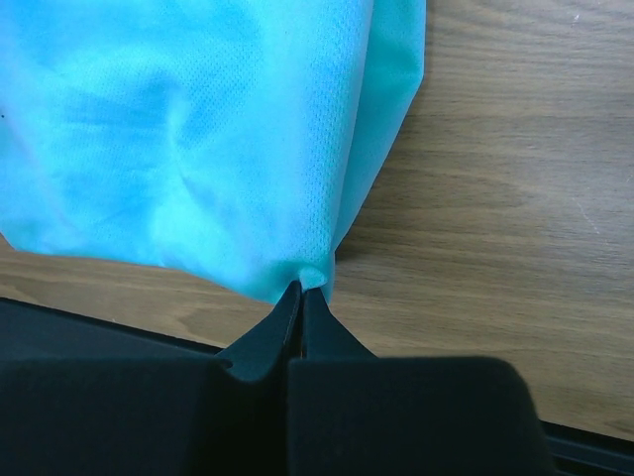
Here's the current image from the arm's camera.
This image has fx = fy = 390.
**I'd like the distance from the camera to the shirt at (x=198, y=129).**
~6.4 in.

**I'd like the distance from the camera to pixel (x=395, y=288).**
~7.6 in.

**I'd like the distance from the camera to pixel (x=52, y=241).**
~8.6 in.

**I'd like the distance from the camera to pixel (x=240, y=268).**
~6.4 in.

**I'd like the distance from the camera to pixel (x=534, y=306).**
~6.8 in.

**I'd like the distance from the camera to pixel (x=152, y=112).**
~6.7 in.

